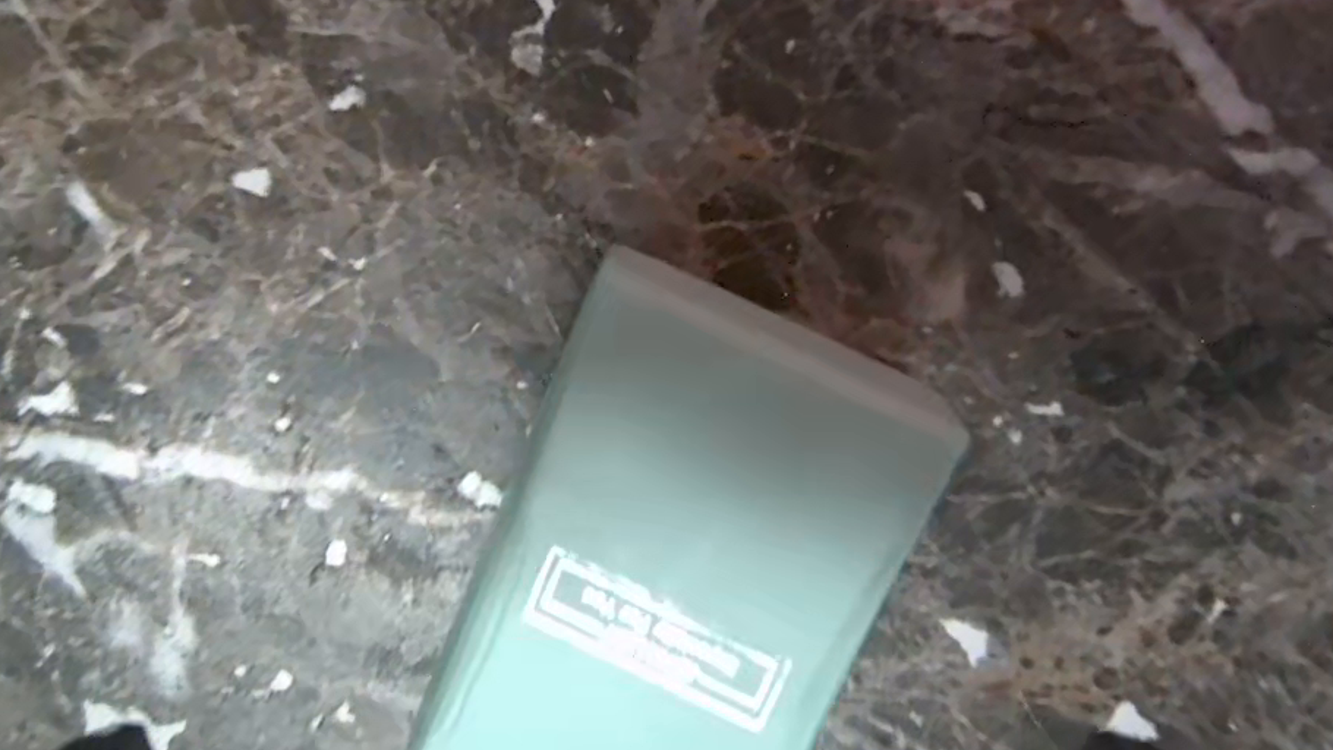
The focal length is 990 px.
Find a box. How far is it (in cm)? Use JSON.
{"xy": [739, 463], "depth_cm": 12.8}
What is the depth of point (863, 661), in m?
0.158
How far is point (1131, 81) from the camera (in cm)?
14.2
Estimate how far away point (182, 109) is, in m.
0.156
